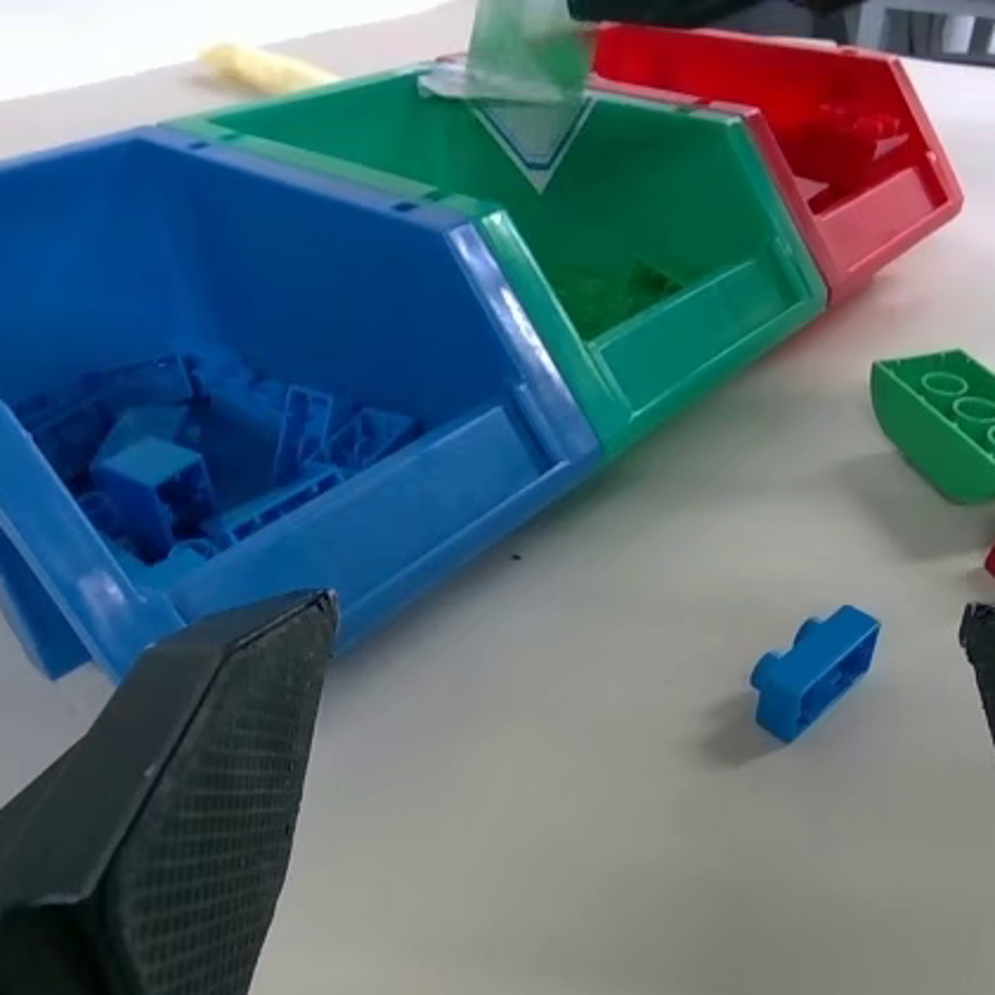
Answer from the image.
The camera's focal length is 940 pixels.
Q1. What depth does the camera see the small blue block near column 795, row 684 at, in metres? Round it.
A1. 0.19 metres

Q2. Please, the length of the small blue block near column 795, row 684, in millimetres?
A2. 34 millimetres

